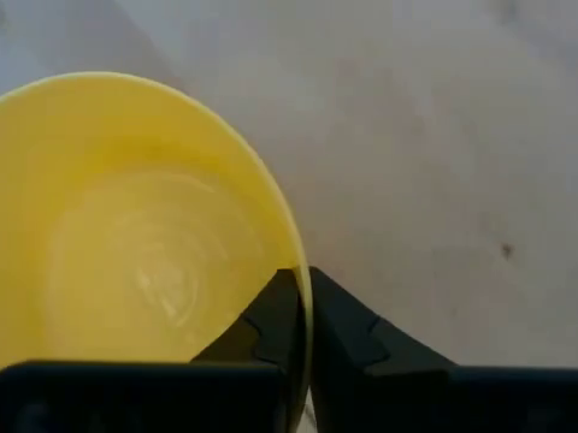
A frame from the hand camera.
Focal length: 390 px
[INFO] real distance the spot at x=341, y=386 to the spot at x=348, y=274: 7 centimetres
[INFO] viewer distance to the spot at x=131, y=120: 11 centimetres
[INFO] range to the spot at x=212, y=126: 10 centimetres
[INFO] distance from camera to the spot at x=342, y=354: 7 centimetres
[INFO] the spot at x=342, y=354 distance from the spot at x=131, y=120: 9 centimetres
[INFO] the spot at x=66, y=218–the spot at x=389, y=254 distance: 11 centimetres
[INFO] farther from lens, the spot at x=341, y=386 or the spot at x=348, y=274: the spot at x=348, y=274
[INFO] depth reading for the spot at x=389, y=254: 13 centimetres
